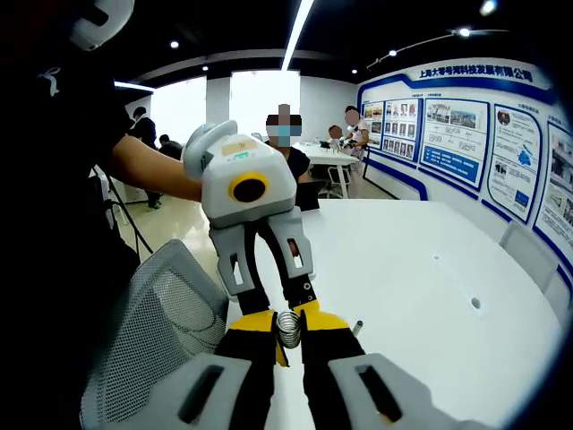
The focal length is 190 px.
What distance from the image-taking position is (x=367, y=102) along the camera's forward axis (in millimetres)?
3463

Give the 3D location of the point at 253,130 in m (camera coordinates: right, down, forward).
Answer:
(-0.871, -2.199, 4.123)

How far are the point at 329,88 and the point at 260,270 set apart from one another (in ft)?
16.02

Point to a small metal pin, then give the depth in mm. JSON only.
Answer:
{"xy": [357, 329], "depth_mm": 243}

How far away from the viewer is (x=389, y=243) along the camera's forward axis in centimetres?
54.1

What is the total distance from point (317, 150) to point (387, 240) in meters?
2.32

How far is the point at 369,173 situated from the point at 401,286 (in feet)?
13.45

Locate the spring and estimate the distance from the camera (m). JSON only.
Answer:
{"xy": [286, 331], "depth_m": 0.106}

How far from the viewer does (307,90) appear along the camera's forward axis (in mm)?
3766

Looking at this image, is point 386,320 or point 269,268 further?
point 269,268

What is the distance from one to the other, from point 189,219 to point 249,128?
2873 millimetres

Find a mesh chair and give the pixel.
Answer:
[162,323]

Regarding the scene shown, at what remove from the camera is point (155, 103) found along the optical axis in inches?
131.93

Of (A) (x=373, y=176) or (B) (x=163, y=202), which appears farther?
(A) (x=373, y=176)

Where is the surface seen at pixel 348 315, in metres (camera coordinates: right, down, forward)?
(0.113, 0.181, 0.318)

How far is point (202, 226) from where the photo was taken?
2140mm

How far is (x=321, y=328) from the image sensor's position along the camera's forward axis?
0.269 ft

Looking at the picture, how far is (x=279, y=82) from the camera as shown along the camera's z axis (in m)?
3.64

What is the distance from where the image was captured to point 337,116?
4075 mm

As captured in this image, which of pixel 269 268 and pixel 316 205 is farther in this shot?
pixel 316 205
